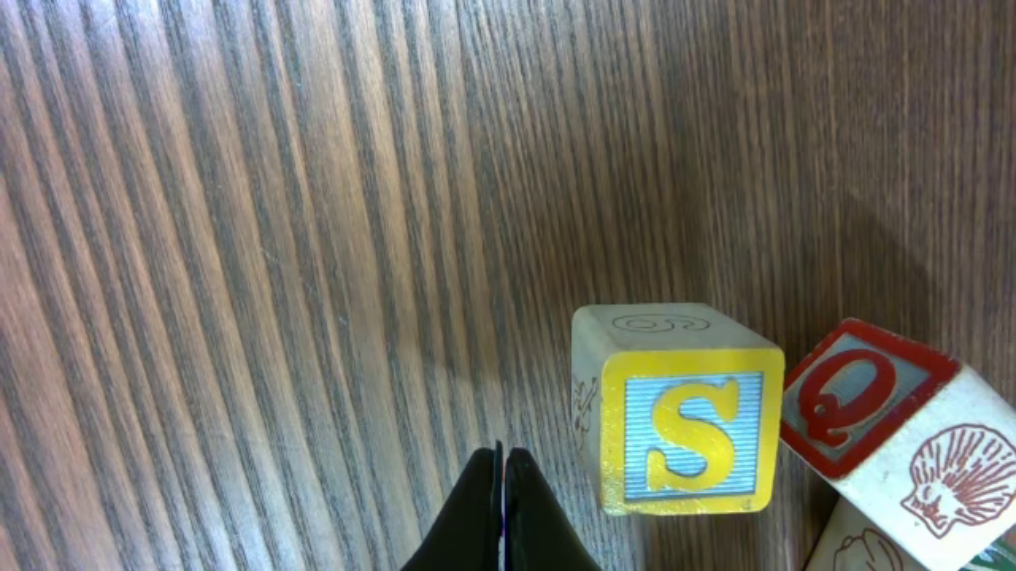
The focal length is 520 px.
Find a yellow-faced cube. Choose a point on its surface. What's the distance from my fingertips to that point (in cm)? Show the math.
Where the fingertips would meet: at (502, 473), depth ≈ 9.5 cm
Yellow-faced cube: at (675, 370), depth ≈ 8.1 cm
Ahead = object depth - fingertip depth = 8.1 - 9.5 = -1.4 cm
Right of the fingertips ≈ 2.7 cm
Down from the fingertips ≈ -2.1 cm
Distance = sqrt(ahead^2 + right^2 + down^2) = sqrt((-1.4)^2 + 2.7^2 + (-2.1)^2) = 3.7 cm
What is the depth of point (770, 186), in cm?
10.5
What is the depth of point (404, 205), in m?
0.104
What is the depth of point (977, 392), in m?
0.083
